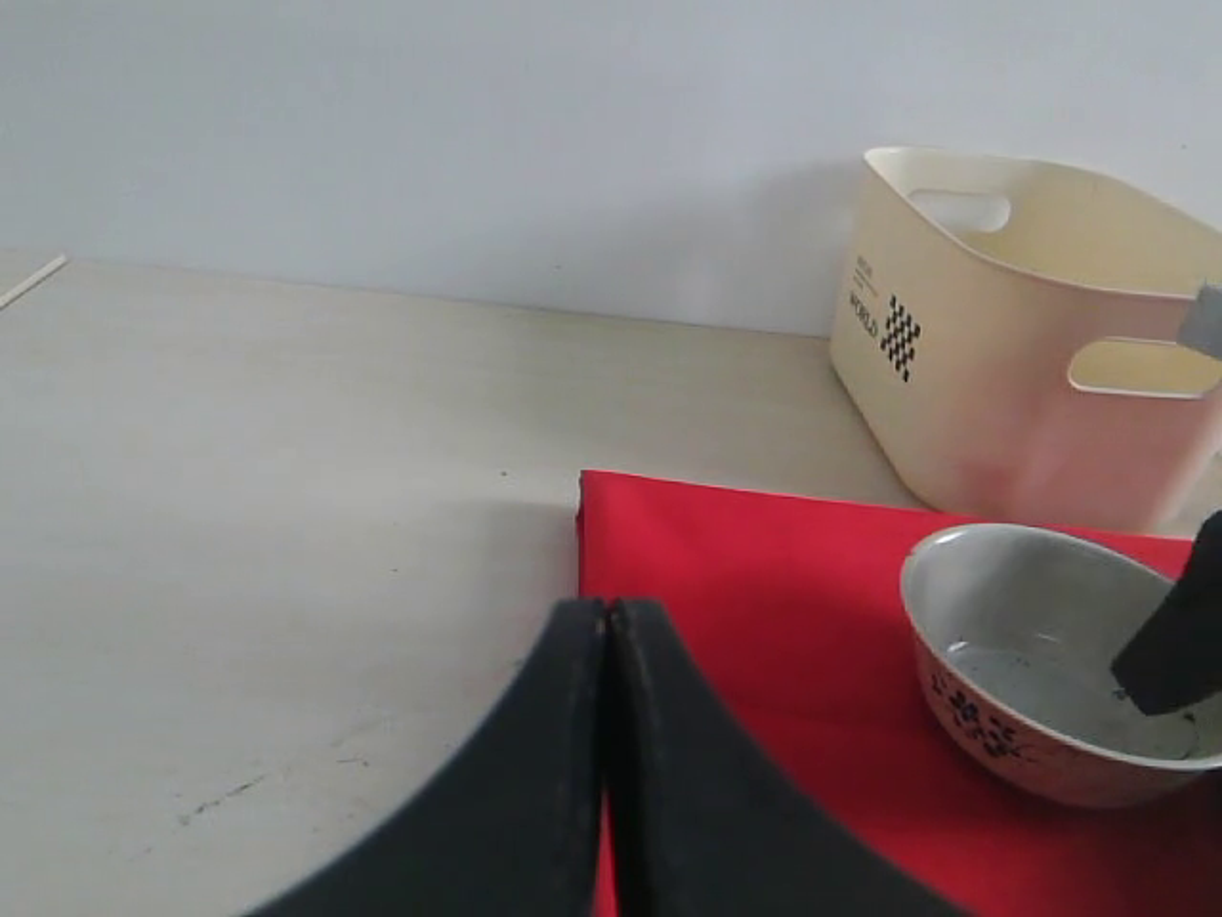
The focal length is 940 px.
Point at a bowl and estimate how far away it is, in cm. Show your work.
Position in the image: (1024, 612)
Edge pixels: (1036, 527), (1095, 806)
Size in pixels = sqrt((1095 - 1036)**2 + (806 - 527)**2) = 285 px
Real size ~ 10.8 cm
Distance from the camera = focal length * real size / size in pixels = 940 * 10.8 / 285 = 35.6 cm
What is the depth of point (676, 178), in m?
0.647
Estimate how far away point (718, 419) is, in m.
0.581
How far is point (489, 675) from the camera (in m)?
0.375
